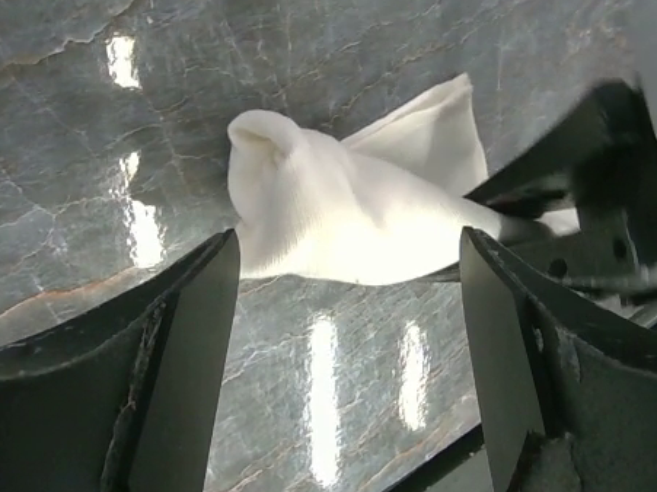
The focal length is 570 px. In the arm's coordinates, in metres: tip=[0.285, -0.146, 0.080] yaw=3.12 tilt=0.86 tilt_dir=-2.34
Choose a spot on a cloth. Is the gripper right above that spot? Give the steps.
Cloth: pixel (367, 207)
Where the gripper would land: (276, 206)
Error right in the picture: about 0.029 m
Error up in the picture: about -0.004 m
Picture right, in the arm's axes = (cos(yaw), sin(yaw)) = (cos(3.12), sin(3.12)) = (-1.000, 0.022)
Picture up, in the arm's axes = (-sin(yaw), cos(yaw)) = (-0.022, -1.000)
Move = error right * picture right + error up * picture up = 0.029 * (-1.000, 0.022) + (-0.004) * (-0.022, -1.000) = (-0.029, 0.005) m
Goal = tip + move = (0.285, -0.146) + (-0.029, 0.005) = (0.256, -0.141) m
Distance to move = sqrt((-0.029)^2 + 0.005^2) = 0.029 m
Lined up (within 0.02 m)? 0.029 >= 0.02, so no
